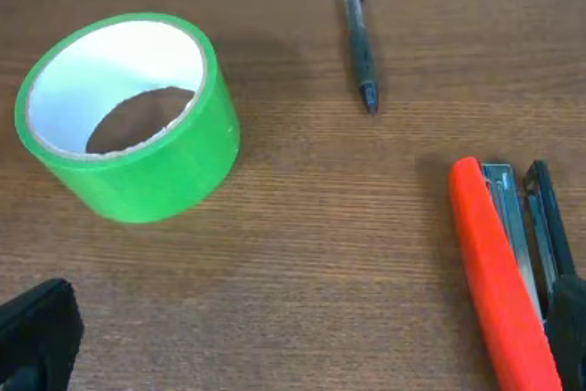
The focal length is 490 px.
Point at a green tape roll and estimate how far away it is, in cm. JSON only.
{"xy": [137, 54], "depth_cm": 24.6}
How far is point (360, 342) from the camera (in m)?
0.190
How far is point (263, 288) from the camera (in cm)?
20.5
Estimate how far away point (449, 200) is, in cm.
22.1
